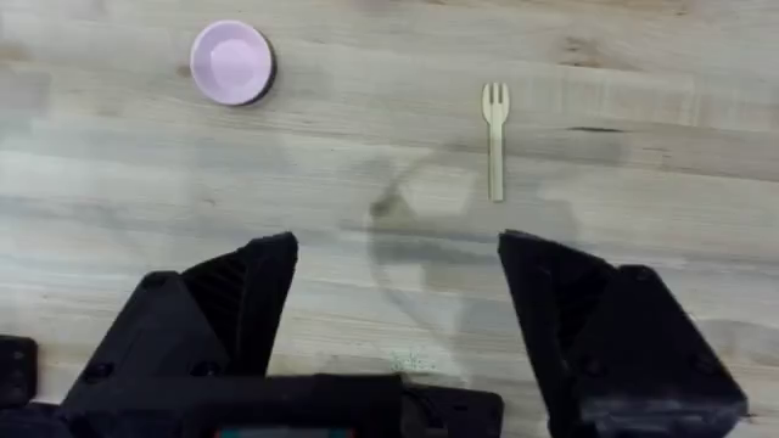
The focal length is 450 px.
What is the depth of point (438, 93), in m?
0.43
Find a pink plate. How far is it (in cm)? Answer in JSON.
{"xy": [231, 60], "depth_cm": 43.2}
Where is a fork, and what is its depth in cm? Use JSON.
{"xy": [496, 105], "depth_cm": 42.8}
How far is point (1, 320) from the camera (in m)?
0.47
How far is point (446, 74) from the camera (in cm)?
43.1
